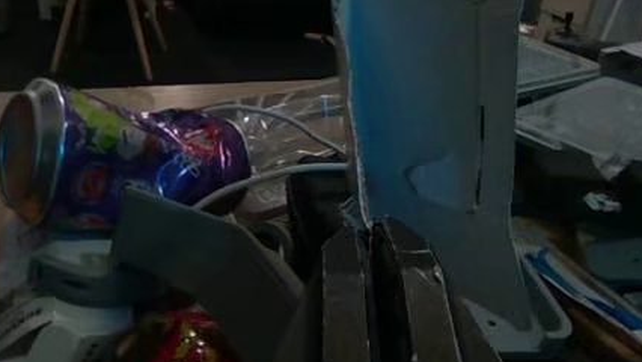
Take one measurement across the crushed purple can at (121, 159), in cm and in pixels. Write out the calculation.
Real size ≈ 5.1 cm
Endpoints: (107, 229), (132, 112)
Size in the image = √((132 − 107)² + (229 − 112)²) = 120 px
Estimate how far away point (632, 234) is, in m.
0.314
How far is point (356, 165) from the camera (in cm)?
13.8
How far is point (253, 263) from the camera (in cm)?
19.9
